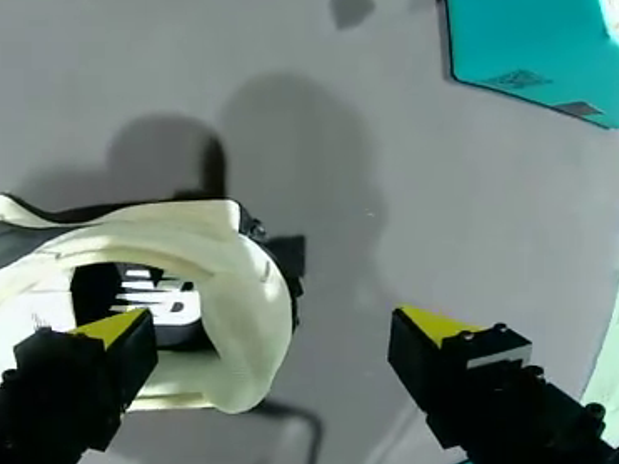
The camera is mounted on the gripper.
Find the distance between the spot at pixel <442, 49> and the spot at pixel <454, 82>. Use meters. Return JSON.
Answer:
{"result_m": 0.027}
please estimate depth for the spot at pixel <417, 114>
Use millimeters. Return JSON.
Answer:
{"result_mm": 233}
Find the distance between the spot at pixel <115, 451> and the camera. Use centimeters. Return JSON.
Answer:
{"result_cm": 21.6}
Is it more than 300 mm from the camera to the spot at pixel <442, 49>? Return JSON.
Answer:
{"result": false}
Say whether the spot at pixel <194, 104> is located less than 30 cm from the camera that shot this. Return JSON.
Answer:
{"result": true}
